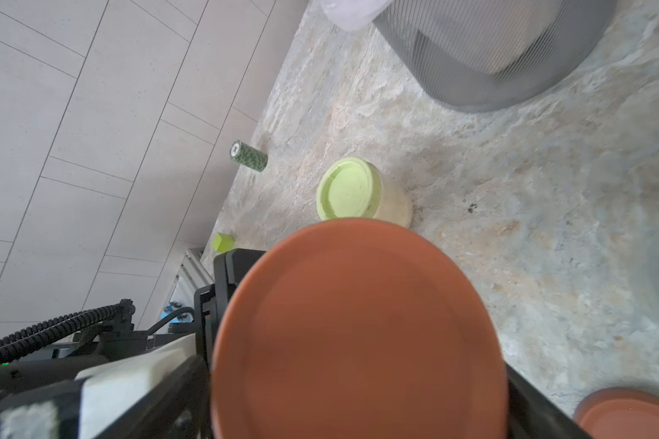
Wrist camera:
1. Using top-left origin pixel coordinates, which of the red lid at column 623, row 416 or the fitted lid at column 347, row 195 has the maximum vertical coordinate?
the red lid
2. If a vertical line is drawn on the image halfway between the fitted lid at column 347, row 195 and the red lid at column 623, row 416, is the fitted lid at column 347, row 195 to its right or left?
left
3. Which horizontal direction in the image must a gripper holding the red lid at column 623, row 416 go to deliver it to the fitted lid at column 347, row 195, left or right?
left
